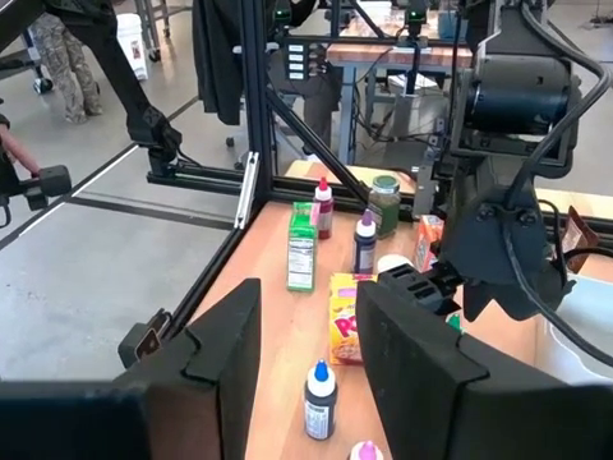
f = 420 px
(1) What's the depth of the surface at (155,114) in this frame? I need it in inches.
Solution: I'd say 32.6 in.
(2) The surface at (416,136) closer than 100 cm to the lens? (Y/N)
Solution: N
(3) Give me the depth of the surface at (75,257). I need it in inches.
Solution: Estimated at 79.0 in.
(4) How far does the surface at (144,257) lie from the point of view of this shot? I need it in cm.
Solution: Roughly 200.6 cm.
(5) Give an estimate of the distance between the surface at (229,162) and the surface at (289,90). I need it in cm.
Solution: Estimated: 82.2 cm.
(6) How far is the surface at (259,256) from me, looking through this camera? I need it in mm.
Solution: Looks like 722 mm.
